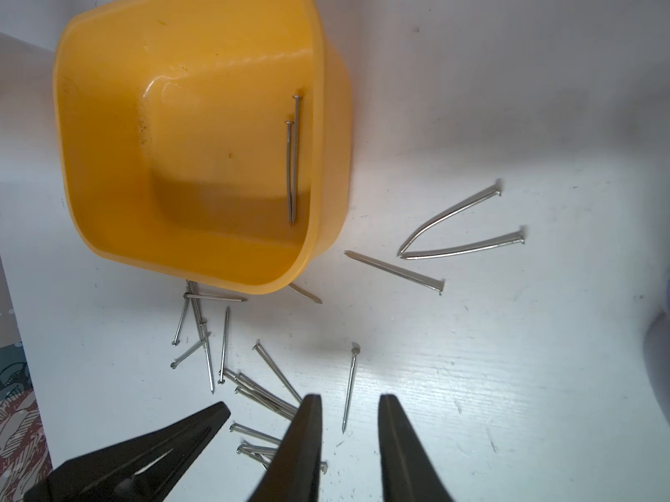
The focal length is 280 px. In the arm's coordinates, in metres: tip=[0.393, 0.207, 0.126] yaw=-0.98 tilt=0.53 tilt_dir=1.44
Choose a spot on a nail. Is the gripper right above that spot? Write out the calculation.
Nail: at (437, 285)
Going straight down, the gripper lands at: (415, 305)
Error right in the picture ≈ 0.015 m
Error up in the picture ≈ 0.015 m
Picture right, in the arm's axes = (cos(yaw), sin(yaw)) = (cos(-0.98), sin(-0.98)) = (0.557, -0.830)
Picture up, in the arm's axes = (-sin(yaw), cos(yaw)) = (0.830, 0.557)
Move = error right × picture right + error up × picture up = 0.015 × (0.557, -0.830) + 0.015 × (0.830, 0.557) = (0.021, -0.004) m
New position = tip + move = (0.393, 0.207) + (0.021, -0.004) = (0.414, 0.203) m
Distance to move = √(0.021² + (-0.004)²) = 0.021 m
Lined up (within 0.02 m)? 0.021 ≥ 0.02, so no
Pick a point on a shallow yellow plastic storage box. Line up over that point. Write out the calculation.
Shallow yellow plastic storage box: at (178, 77)
Going straight down, the gripper lands at: (415, 305)
Error right in the picture ≈ -0.212 m
Error up in the picture ≈ 0.170 m
Picture right, in the arm's axes = (cos(yaw), sin(yaw)) = (cos(-0.98), sin(-0.98)) = (0.557, -0.830)
Picture up, in the arm's axes = (-sin(yaw), cos(yaw)) = (0.830, 0.557)
Move = error right × picture right + error up × picture up = -0.212 × (0.557, -0.830) + 0.170 × (0.830, 0.557) = (0.023, 0.271) m
New position = tip + move = (0.393, 0.207) + (0.023, 0.271) = (0.416, 0.478) m
Distance to move = √(0.023² + 0.271²) = 0.272 m
Lined up before moving (within 0.02 m)? 0.272 ≥ 0.02, so no
